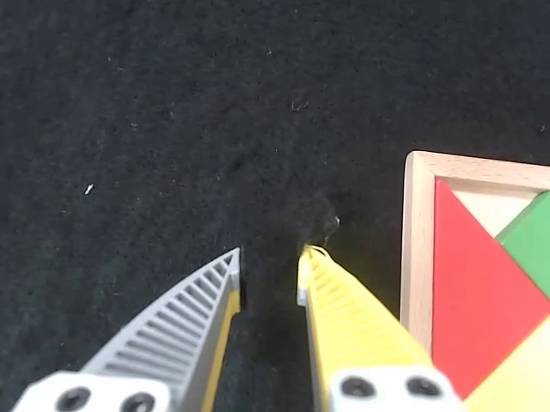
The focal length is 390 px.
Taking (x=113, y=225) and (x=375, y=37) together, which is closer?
(x=113, y=225)

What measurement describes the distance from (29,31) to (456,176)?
18.7 centimetres

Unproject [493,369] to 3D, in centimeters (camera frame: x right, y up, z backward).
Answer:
(8.5, -6.3, -14.6)

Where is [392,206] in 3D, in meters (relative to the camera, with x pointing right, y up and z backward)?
(0.052, -0.002, -0.161)

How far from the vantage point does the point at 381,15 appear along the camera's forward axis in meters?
0.177

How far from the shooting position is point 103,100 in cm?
16.0

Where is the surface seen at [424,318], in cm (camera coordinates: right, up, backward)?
(5.9, -4.4, -14.7)

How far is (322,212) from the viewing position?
15.8cm

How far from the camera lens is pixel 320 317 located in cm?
10.0

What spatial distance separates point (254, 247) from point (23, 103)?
110 mm

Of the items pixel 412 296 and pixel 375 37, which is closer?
pixel 412 296

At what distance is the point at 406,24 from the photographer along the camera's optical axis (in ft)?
0.580

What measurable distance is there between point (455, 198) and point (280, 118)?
77 millimetres

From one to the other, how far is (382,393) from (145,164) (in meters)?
0.120

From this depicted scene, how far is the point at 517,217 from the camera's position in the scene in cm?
16.1

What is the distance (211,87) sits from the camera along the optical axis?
164 millimetres

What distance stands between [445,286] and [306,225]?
0.188 ft

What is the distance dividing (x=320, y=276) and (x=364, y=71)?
99 millimetres

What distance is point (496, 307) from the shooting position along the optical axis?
15.0cm

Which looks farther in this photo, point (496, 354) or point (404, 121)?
point (404, 121)

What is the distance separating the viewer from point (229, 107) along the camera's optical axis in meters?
0.163
